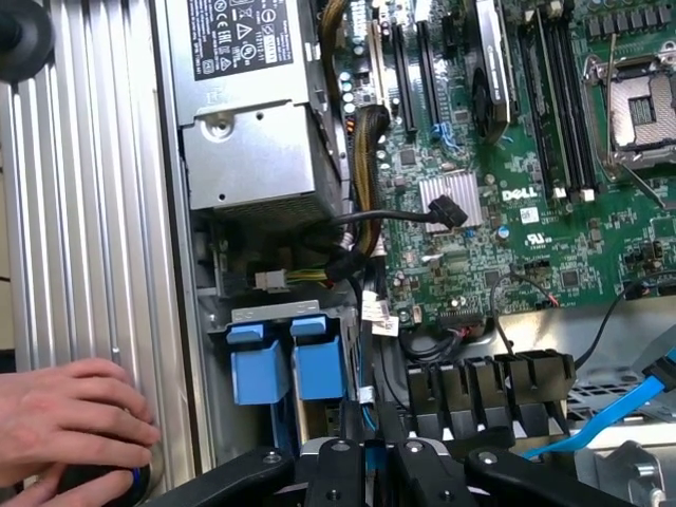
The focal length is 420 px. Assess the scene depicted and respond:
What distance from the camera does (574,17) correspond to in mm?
327

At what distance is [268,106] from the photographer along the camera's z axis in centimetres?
20.2

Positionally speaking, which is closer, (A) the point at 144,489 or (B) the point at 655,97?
(B) the point at 655,97

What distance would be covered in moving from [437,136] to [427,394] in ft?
0.661

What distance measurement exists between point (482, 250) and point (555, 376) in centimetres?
11.4

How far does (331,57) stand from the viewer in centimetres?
31.6

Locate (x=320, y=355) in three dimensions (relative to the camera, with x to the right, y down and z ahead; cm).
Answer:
(-0.8, 4.7, 20.2)

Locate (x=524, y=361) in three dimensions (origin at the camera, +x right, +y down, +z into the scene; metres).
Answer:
(0.114, 0.063, 0.251)

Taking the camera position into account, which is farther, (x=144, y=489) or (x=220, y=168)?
(x=144, y=489)

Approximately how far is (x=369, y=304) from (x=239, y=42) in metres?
0.172

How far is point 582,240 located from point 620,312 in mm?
67

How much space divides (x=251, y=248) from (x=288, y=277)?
0.097 feet

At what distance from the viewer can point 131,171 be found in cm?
39.6

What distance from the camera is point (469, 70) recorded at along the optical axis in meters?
0.312

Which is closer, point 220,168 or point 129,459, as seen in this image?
point 220,168

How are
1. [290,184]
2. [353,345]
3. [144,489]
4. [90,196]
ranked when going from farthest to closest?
[90,196]
[144,489]
[353,345]
[290,184]

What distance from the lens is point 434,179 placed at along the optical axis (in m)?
0.330

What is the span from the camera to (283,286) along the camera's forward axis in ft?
0.858

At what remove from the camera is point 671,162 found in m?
0.312

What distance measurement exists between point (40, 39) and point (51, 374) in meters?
0.321

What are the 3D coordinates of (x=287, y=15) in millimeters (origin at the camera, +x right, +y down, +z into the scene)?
(-24, -120, 203)

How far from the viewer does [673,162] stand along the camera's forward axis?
0.312m

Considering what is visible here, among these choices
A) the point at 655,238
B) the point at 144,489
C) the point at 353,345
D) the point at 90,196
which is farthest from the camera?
the point at 90,196
